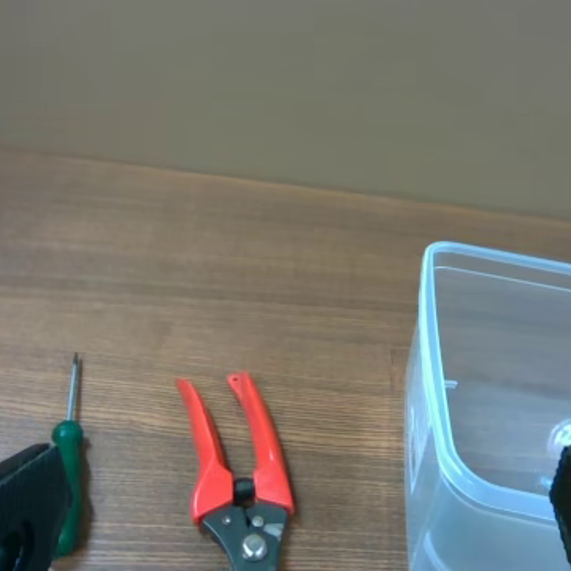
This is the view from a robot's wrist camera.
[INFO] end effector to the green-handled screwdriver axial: 14.1 cm
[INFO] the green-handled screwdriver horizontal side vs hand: left
